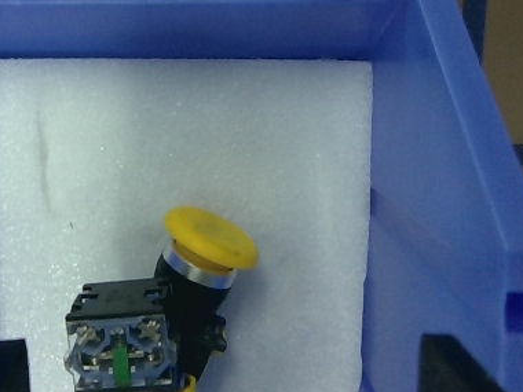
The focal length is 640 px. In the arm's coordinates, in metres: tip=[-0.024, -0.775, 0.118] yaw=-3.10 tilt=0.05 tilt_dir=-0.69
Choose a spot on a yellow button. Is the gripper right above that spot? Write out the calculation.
Yellow button: at (207, 237)
Where the gripper would land: (212, 267)
Error right in the image ~ -0.002 m
Error up in the image ~ 0.011 m
Image right, in the arm's axes = (cos(yaw), sin(yaw)) = (cos(-3.10), sin(-3.10)) = (-0.999, -0.042)
Image up, in the arm's axes = (-sin(yaw), cos(yaw)) = (0.042, -0.999)
Move = error right * image right + error up * image up = -0.002 * (-0.999, -0.042) + 0.011 * (0.042, -0.999) = (0.002, -0.011) m
New position = tip + move = (-0.024, -0.775) + (0.002, -0.011) = (-0.022, -0.786) m
Distance to move = sqrt(0.002**2 + (-0.011)**2) = 0.011 m
Lined up (within 0.02 m)? 0.011 < 0.02, so yes
